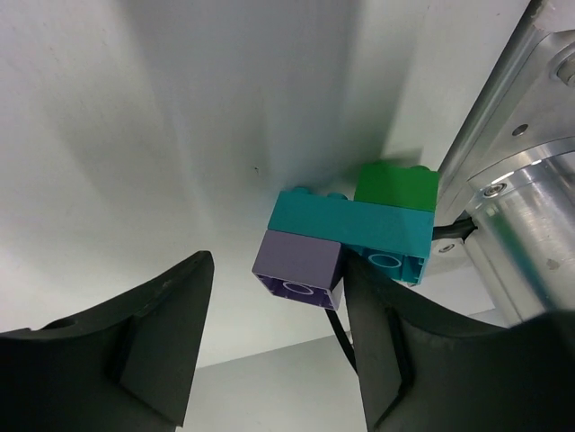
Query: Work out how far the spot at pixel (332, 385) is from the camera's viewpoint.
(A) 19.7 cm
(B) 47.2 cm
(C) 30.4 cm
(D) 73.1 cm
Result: (B)
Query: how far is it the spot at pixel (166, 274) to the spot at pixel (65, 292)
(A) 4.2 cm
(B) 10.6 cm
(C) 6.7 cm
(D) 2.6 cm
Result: (B)
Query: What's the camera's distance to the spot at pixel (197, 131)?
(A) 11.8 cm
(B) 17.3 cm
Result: (A)
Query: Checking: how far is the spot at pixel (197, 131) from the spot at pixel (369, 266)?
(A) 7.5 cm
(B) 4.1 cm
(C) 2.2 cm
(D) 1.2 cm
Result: (A)
